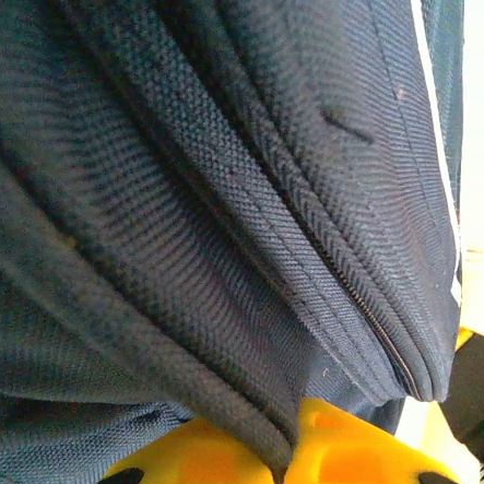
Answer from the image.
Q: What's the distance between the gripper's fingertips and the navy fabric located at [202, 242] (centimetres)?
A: approx. 4.8 centimetres
